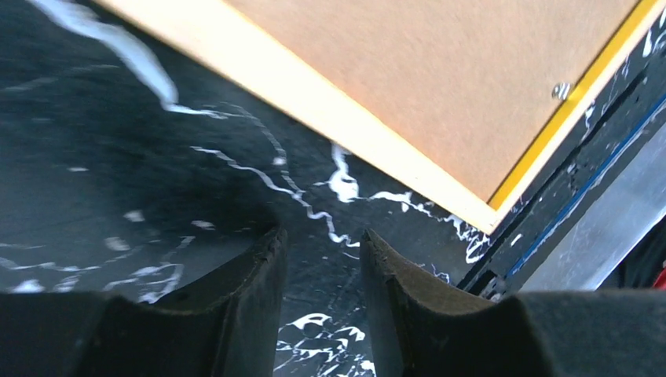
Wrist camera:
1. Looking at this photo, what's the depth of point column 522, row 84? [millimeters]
Point column 522, row 84 sits about 171 mm away.
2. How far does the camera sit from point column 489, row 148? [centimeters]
It's about 18 cm away.
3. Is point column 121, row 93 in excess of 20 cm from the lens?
No
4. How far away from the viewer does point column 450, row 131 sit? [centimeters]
Looks like 16 cm.
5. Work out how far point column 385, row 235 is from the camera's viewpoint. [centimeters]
The camera is 19 cm from point column 385, row 235.
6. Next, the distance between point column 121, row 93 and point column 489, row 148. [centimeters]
Roughly 17 cm.
